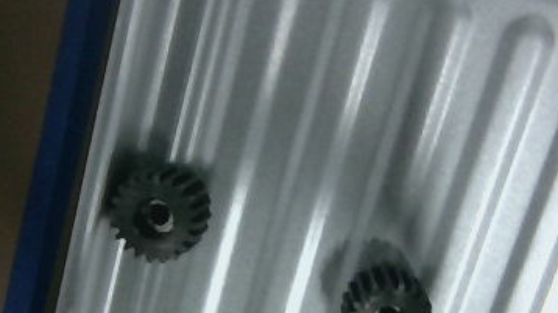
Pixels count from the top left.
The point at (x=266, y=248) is 0.0 centimeters above the table.
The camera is 17.3 centimeters above the table.
